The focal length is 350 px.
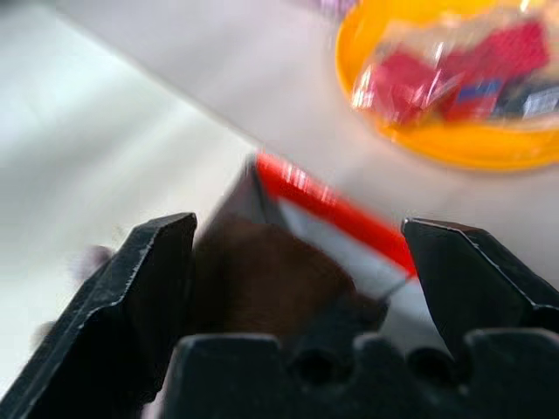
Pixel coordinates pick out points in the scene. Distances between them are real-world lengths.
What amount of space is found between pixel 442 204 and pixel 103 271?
7.70 inches

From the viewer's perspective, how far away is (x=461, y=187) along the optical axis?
210 mm

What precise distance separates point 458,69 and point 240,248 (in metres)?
0.194

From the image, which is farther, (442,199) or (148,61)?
(148,61)

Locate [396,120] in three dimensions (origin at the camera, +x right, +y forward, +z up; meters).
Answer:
(0.080, 0.226, 0.059)

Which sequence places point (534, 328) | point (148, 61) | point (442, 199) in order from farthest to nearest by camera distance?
point (148, 61) → point (442, 199) → point (534, 328)

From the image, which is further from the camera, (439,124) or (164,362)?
(439,124)

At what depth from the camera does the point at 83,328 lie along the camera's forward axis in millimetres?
54

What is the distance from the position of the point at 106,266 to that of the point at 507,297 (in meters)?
0.075

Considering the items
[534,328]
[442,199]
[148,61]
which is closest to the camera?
[534,328]

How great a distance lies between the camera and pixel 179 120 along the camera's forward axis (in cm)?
26.0

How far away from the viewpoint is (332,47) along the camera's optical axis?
0.928 feet

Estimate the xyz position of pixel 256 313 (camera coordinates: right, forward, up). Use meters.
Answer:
(-0.007, 0.122, -0.037)

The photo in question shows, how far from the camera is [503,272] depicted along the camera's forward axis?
0.206 ft

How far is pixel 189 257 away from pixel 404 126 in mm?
182

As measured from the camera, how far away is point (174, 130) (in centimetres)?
25.6

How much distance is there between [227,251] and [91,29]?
30.2 centimetres

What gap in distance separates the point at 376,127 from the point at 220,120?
114mm

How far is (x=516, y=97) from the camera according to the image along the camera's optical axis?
22.3 centimetres

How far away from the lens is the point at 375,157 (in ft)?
0.749

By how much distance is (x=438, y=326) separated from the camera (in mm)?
82

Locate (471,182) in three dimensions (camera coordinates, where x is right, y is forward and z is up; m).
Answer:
(0.121, 0.210, 0.016)
